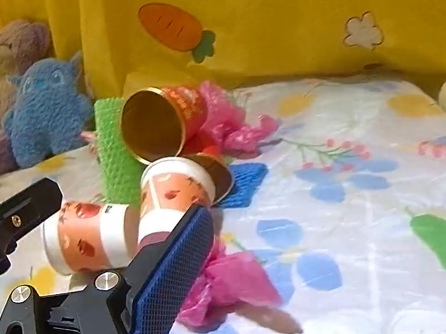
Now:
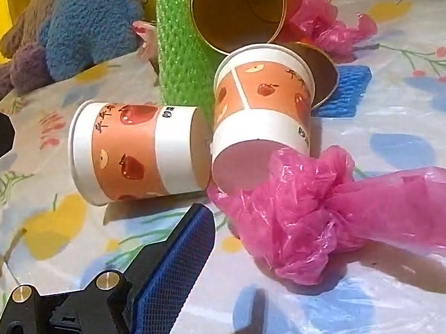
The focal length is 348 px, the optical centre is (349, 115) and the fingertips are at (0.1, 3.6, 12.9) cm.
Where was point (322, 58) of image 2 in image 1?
[217, 164]
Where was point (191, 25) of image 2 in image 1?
[121, 141]
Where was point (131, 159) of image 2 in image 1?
[85, 242]
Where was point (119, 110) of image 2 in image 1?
[75, 207]
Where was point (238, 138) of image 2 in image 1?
[151, 230]
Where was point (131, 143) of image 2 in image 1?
[84, 231]
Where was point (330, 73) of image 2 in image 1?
[225, 175]
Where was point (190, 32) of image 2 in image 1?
[122, 146]
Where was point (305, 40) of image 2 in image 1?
[207, 149]
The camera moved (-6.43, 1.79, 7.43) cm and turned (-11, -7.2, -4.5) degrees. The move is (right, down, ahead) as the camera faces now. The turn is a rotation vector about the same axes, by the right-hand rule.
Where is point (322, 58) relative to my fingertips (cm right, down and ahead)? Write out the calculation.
In image 1: (217, 164)
Lens distortion: too large to triangulate
Depth ≈ 24.6 cm
Right of the camera = (x − centre x) × depth ÷ focal length = (322 − 349) × 24.6 ÷ 348 = -1.9 cm
Down from the camera = (y − centre y) × depth ÷ focal length = (58 − 115) × 24.6 ÷ 348 = -4.0 cm
Offset = (right, down, depth) − fingertips = (-1.9, -4.0, 24.6) − (0.1, 3.6, 12.9) = (-2.0, -7.6, 11.7) cm
Between the fingers? no
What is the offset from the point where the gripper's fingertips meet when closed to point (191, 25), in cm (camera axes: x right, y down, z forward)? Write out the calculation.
In image 1: (121, 141)
Lens distortion: too large to triangulate
Depth ≈ 22.5 cm
Right of the camera ≈ -11.4 cm
Down from the camera ≈ -6.4 cm
Offset = (right, down, depth) − fingertips = (-11.4, -6.4, 22.5) − (0.1, 3.6, 12.9) = (-11.5, -10.0, 9.6) cm
Between the fingers? no
